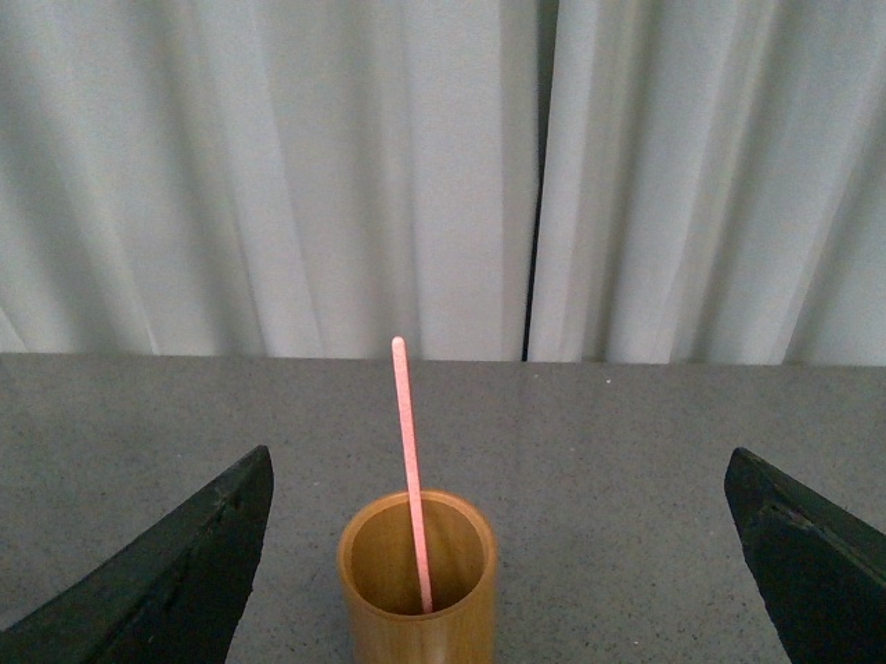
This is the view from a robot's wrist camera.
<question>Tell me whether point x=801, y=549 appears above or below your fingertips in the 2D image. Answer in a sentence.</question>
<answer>Point x=801, y=549 appears below the fingertips in the 2D image.</answer>
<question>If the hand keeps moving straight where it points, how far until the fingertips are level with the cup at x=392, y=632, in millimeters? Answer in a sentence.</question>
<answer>Counting only the direction the gripper points, the cup at x=392, y=632 is ahead of the jaw tips by 73 millimeters.</answer>
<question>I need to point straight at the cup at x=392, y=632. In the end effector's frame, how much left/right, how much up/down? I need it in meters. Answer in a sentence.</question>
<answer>The sideways and vertical offset from the gripper's axis to the cup at x=392, y=632 is 0.031 meters to the left and 0.172 meters down.</answer>
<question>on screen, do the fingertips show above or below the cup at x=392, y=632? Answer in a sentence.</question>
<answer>The fingertips appear above the cup at x=392, y=632 in the 2D image.</answer>
